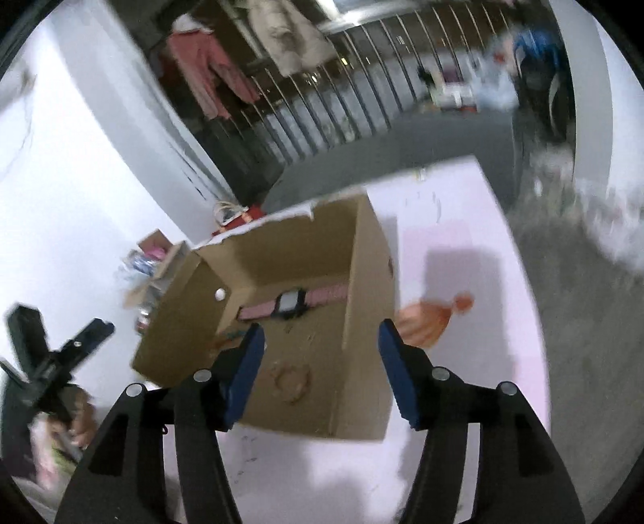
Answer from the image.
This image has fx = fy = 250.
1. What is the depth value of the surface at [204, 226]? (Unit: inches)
53.6
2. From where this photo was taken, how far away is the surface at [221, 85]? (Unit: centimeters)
150.4
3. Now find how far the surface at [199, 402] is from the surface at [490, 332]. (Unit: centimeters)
23.9
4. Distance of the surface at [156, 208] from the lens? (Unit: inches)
43.8
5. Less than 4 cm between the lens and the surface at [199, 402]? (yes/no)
No
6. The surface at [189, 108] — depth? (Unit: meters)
1.497
